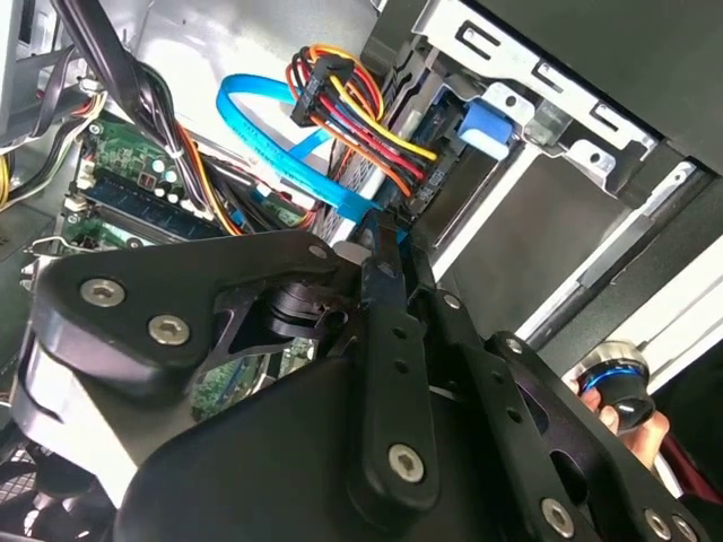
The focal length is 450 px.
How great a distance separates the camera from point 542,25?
0.11 metres

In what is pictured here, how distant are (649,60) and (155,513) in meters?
0.15

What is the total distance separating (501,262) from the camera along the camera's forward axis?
0.817ft

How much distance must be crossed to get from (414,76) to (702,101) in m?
0.11

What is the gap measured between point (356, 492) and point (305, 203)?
0.808ft

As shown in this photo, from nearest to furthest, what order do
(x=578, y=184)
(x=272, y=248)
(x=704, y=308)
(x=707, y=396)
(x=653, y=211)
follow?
1. (x=272, y=248)
2. (x=653, y=211)
3. (x=578, y=184)
4. (x=704, y=308)
5. (x=707, y=396)

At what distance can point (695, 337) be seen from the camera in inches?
15.82

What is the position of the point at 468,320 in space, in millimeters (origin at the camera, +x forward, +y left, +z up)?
(121, -29, -14)

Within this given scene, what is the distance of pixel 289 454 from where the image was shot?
64 millimetres

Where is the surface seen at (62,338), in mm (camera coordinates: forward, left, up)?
(63, 42, -10)

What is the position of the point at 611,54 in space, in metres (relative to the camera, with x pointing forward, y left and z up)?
(0.116, -0.066, 0.056)

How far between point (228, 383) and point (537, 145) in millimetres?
340

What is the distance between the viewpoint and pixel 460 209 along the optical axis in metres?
0.16

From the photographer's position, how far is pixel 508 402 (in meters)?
0.09

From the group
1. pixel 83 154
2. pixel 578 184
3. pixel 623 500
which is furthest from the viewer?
pixel 83 154

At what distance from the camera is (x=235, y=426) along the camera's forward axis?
0.06m

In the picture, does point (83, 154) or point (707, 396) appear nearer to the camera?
point (83, 154)

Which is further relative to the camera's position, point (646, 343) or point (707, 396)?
point (707, 396)

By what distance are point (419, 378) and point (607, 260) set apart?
110mm

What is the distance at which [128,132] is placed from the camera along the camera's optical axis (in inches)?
11.19

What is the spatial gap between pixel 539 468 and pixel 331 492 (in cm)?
3.6

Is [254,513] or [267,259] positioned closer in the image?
[254,513]

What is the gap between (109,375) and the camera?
0.211 ft
